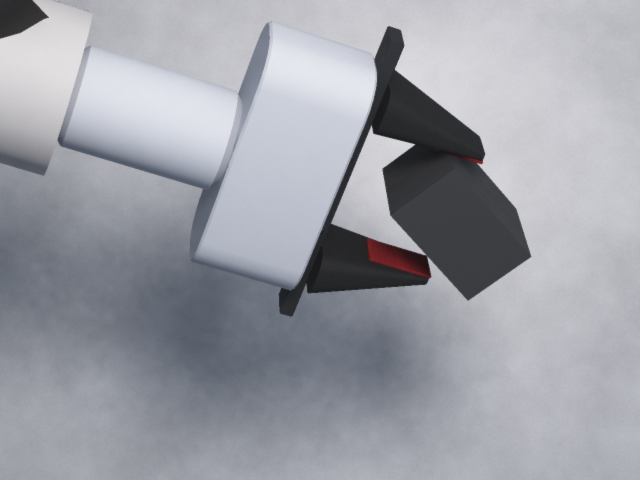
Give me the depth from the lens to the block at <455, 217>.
66.4cm.
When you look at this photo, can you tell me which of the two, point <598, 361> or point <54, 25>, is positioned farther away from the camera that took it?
Point <598, 361>.
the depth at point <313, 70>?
63.4cm.
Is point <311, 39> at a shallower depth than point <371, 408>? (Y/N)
Y.
